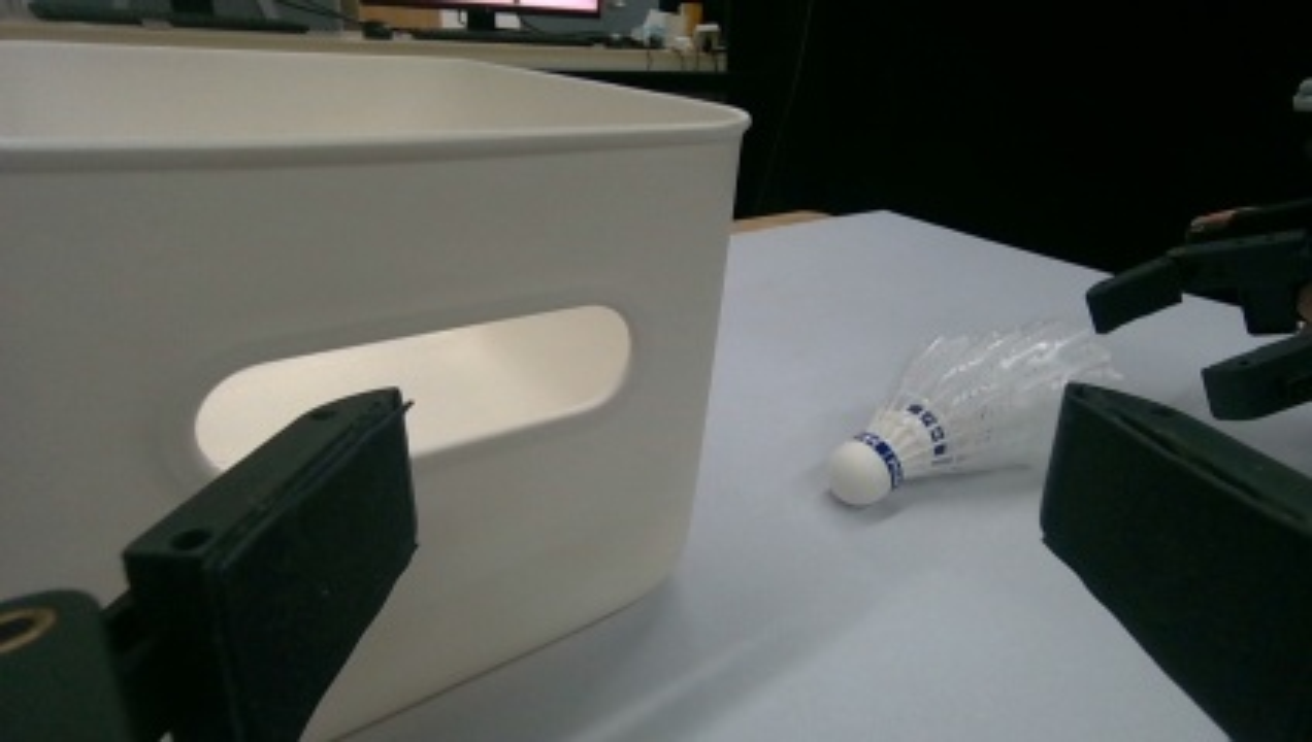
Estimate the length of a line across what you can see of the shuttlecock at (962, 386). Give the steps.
Real size ≈ 5.7 cm
Edges: (951, 338), (983, 467)
Apparent size = sqrt((983 - 951)^2 + (467 - 338)^2) = 133 px
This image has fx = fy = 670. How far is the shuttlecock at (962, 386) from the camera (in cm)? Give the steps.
Depth = focal length * real size / apparent size = 670 * 5.7 / 133 = 28.7 cm
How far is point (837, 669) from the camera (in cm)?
19.9
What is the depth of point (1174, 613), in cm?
7.1
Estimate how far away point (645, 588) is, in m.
0.213
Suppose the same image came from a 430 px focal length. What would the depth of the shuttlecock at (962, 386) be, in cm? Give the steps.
Depth = focal length * real size / apparent size = 430 * 5.7 / 133 = 18.4 cm
